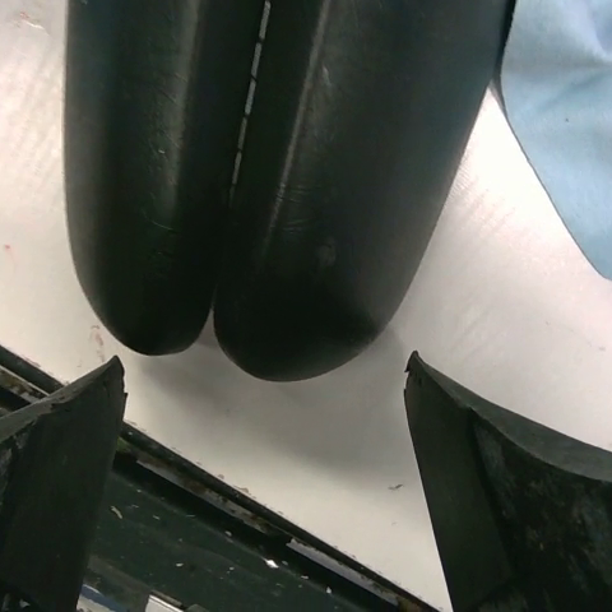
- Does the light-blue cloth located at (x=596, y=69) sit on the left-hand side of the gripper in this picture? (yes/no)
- no
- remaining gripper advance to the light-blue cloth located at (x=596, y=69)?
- around 4.2 centimetres
